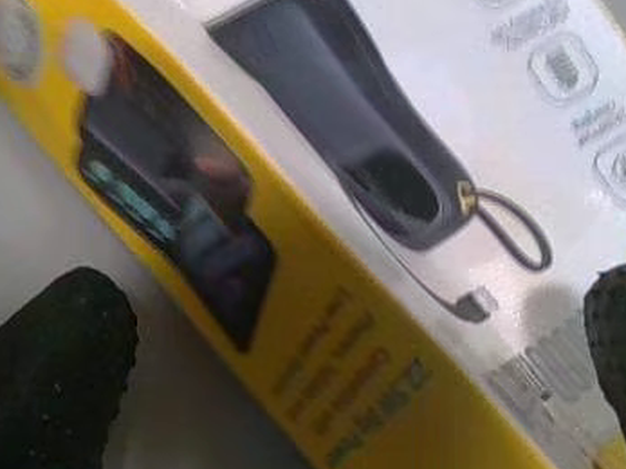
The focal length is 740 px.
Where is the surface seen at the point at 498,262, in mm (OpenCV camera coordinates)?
(31, 5, 124)

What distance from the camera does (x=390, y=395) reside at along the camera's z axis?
0.094m

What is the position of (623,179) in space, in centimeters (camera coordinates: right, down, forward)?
(5.9, -1.0, 14.1)

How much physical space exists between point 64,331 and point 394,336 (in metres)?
0.040

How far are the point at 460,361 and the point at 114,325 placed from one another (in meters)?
0.043

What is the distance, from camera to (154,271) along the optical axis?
4.24 inches

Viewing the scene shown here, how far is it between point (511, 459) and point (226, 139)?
0.054m

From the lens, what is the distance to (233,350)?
10.4cm

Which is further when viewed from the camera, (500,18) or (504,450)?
(500,18)

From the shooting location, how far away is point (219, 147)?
99 millimetres

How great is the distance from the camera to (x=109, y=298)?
3.58 inches

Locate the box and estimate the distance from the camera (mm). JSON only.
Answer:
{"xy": [314, 235], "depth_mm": 97}

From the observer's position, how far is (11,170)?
128mm

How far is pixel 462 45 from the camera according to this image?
0.135 metres

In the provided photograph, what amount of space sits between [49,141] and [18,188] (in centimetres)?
2.1

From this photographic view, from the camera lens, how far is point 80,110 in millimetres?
106

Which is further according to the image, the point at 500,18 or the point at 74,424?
the point at 500,18
